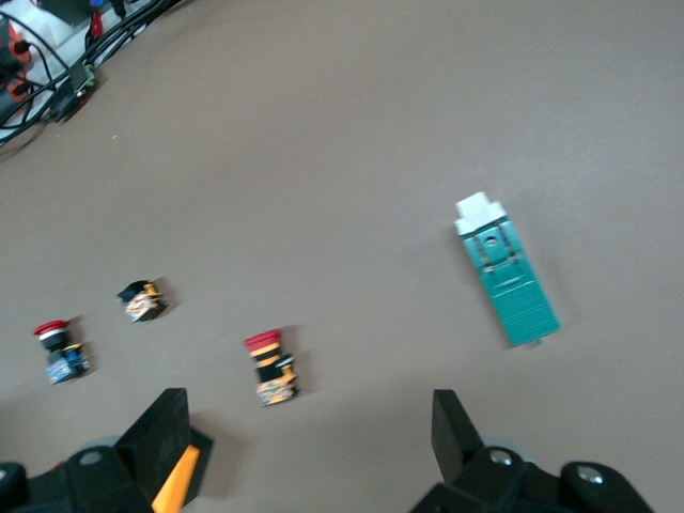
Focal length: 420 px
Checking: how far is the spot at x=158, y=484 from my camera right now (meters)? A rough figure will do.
0.12 meters
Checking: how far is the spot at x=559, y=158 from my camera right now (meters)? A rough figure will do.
0.37 meters
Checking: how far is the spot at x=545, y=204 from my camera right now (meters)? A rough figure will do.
0.38 meters
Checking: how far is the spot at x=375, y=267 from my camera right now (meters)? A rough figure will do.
0.43 meters
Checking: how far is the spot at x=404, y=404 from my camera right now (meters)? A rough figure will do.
0.41 meters
